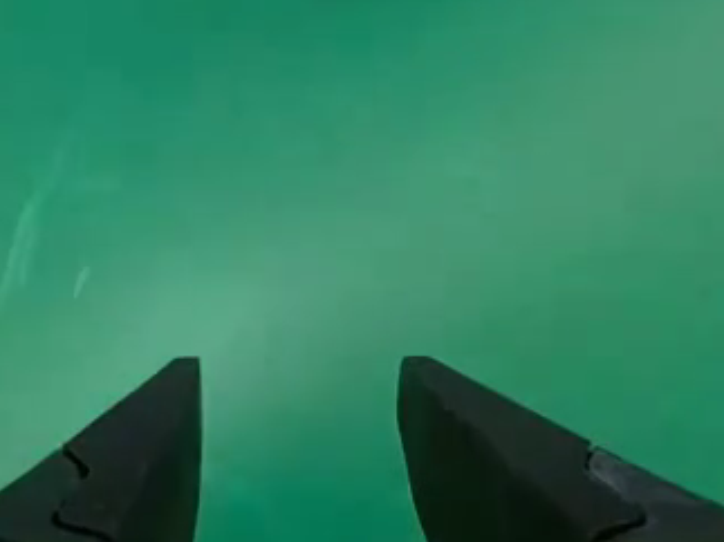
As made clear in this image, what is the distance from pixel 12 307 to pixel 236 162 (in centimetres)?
8.8

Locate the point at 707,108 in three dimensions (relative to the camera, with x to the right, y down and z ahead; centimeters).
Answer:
(11.9, -5.7, 27.7)

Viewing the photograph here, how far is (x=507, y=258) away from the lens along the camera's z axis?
9.85 inches

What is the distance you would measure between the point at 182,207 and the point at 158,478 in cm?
17.5

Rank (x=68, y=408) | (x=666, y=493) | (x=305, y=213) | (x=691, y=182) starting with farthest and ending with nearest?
(x=691, y=182)
(x=305, y=213)
(x=68, y=408)
(x=666, y=493)

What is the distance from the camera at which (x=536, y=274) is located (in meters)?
0.250

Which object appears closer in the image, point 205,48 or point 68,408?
point 68,408

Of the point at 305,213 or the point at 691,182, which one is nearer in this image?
the point at 305,213

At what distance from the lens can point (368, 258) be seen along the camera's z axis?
0.796 feet

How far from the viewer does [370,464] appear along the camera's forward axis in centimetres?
22.5

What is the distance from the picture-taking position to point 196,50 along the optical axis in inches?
9.96

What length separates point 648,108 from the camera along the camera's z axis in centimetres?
27.4

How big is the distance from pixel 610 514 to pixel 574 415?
0.180 metres

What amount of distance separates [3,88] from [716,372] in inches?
10.03

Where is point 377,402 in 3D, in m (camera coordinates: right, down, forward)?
(0.004, 0.041, 0.231)

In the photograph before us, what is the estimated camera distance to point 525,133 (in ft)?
0.866

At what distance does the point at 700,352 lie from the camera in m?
0.252

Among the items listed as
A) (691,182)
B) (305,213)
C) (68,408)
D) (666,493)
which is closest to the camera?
(666,493)

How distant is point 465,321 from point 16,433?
145 millimetres

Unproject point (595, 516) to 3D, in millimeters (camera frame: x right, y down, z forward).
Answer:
(19, 21, 66)

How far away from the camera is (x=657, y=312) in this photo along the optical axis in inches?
9.98

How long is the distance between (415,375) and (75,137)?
0.180 meters
